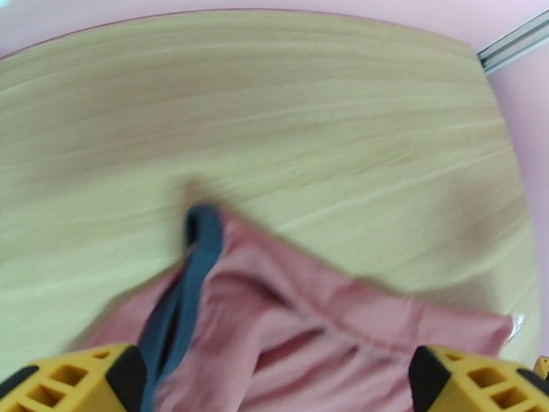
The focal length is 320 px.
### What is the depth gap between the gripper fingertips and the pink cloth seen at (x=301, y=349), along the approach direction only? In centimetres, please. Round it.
10

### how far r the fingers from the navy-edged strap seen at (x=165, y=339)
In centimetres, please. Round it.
13

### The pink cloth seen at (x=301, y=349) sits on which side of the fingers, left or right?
right

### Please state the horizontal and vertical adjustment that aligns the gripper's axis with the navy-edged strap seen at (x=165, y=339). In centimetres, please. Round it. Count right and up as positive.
[-7, -8]

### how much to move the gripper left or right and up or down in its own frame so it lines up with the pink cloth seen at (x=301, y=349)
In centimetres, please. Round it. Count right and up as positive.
[2, -11]

